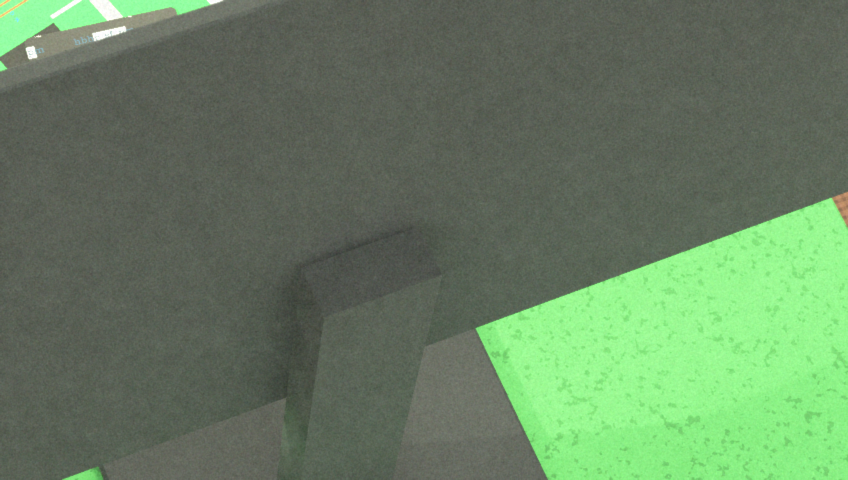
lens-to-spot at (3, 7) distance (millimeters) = 1293
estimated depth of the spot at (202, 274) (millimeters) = 961
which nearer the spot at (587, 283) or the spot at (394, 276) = spot at (394, 276)
